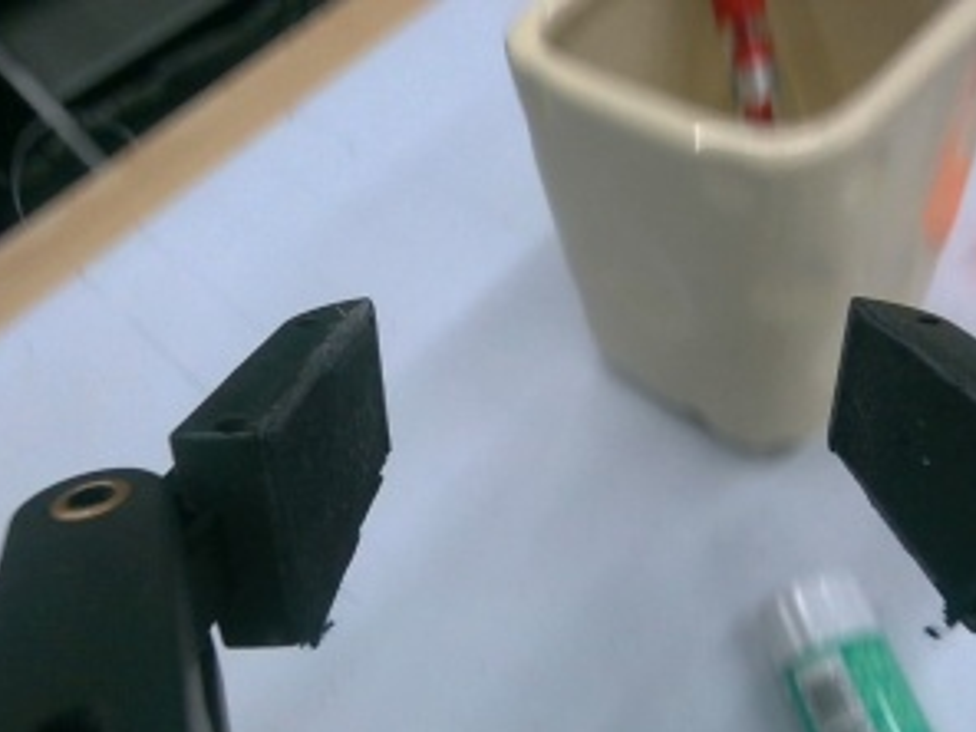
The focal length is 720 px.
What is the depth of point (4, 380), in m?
0.282
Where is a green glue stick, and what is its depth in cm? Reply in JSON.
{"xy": [852, 697], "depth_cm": 14.5}
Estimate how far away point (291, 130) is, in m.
0.338
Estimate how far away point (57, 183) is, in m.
1.404
